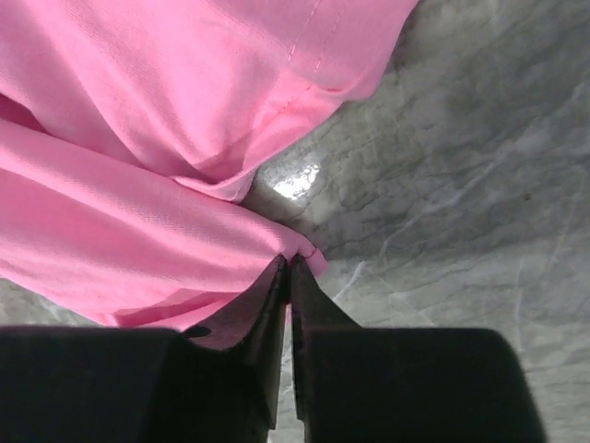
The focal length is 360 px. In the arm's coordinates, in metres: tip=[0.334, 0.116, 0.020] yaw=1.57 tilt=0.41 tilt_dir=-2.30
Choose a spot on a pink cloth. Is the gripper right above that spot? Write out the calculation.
Pink cloth: at (144, 108)
Where the gripper would land: (296, 252)
Error right in the picture ≈ -0.050 m
Error up in the picture ≈ 0.061 m
Picture right, in the arm's axes = (cos(yaw), sin(yaw)) = (cos(1.57), sin(1.57)) = (0.001, 1.000)
Picture up, in the arm's axes = (-sin(yaw), cos(yaw)) = (-1.000, 0.001)
Move = error right × picture right + error up × picture up = -0.050 × (0.001, 1.000) + 0.061 × (-1.000, 0.001) = (-0.061, -0.050) m
New position = tip + move = (0.334, 0.116) + (-0.061, -0.050) = (0.273, 0.066) m
Distance to move = √((-0.061)² + (-0.050)²) = 0.079 m
Lined up (within 0.02 m)? 0.079 ≥ 0.02, so no
